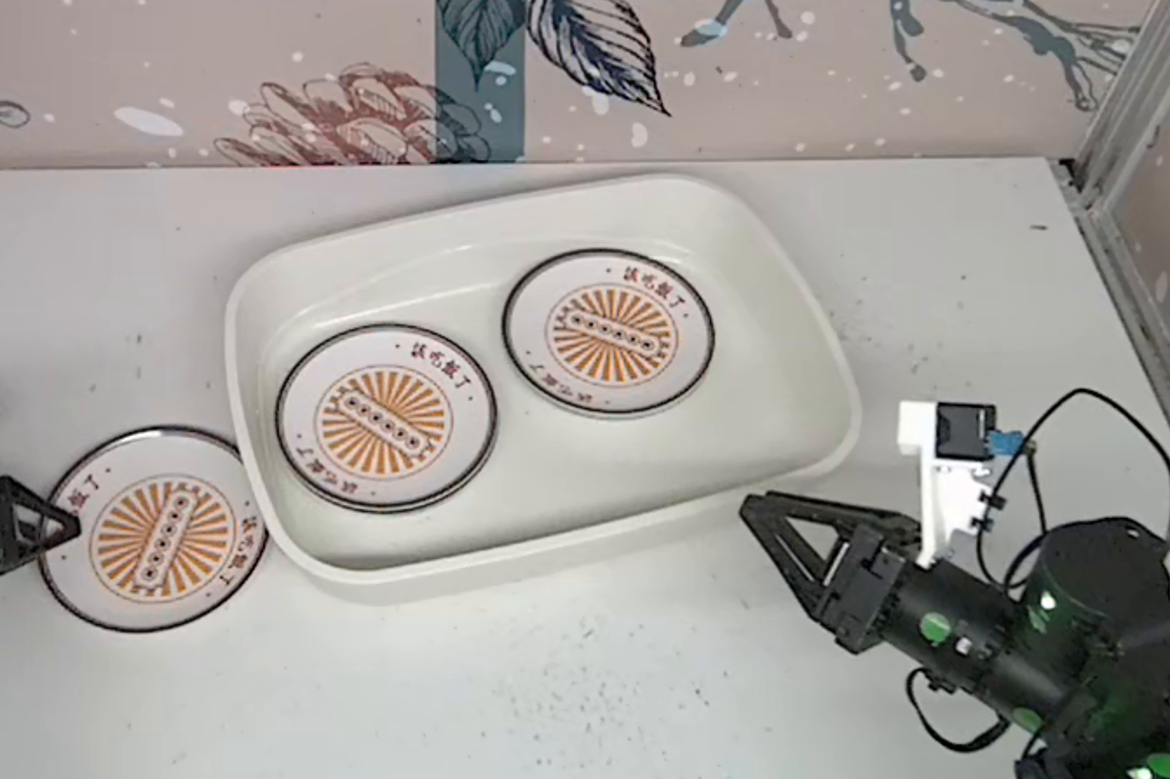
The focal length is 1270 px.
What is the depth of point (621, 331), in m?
1.094
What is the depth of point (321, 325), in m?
1.094
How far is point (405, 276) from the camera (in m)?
1.102
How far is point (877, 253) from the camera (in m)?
1.187
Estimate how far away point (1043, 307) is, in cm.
114.5
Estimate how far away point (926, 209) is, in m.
1.208
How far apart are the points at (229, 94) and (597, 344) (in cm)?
42.9
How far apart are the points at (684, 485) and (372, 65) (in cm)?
47.9
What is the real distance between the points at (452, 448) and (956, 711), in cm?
41.0
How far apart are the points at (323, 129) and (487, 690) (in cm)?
57.2
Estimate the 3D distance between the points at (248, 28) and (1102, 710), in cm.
85.2
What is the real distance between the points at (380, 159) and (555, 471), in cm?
40.0
